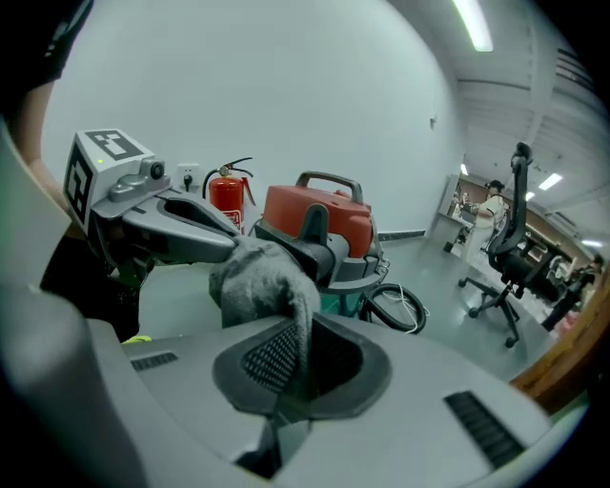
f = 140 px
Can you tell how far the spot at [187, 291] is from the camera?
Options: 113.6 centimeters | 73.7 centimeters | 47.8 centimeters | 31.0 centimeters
47.8 centimeters
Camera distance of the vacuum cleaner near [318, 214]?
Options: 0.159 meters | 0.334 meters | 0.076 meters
0.159 meters
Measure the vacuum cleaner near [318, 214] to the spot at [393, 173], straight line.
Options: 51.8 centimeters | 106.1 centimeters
106.1 centimeters
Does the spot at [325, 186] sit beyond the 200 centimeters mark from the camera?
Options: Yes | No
No
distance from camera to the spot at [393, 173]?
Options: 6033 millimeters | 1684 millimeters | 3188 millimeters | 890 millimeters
890 millimeters
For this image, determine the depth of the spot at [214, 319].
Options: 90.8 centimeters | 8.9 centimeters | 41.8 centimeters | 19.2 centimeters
41.8 centimeters
